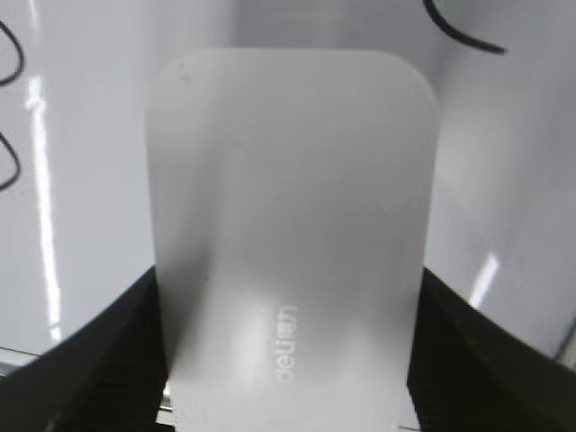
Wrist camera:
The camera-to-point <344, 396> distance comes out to 0.112m.
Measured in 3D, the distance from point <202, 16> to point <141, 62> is 0.030m.
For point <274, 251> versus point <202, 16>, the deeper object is point <202, 16>.
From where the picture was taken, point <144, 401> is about 0.094m away.
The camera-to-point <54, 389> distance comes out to 0.068m.
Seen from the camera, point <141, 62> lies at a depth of 0.170m.
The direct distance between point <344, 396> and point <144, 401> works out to 0.048m.
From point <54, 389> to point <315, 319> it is 0.055m.
